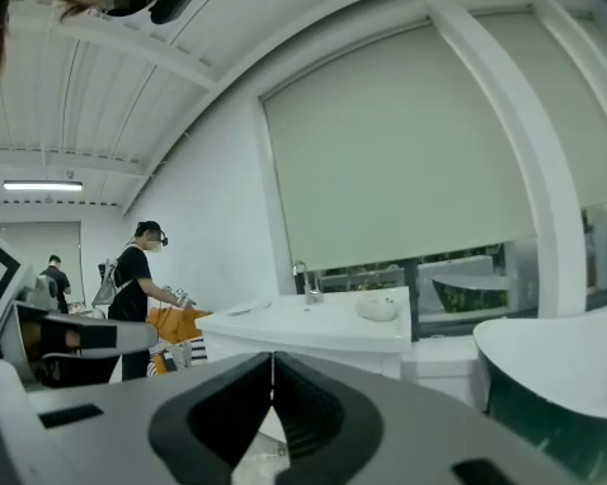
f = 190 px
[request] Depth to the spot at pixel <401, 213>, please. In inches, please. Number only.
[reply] 41.5
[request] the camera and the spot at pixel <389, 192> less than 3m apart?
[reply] Yes
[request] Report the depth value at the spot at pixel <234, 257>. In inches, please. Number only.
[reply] 56.0
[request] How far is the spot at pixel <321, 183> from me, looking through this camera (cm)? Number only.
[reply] 127.9
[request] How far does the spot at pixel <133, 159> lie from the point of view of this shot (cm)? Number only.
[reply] 200.1
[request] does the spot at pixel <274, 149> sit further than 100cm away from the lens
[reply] Yes
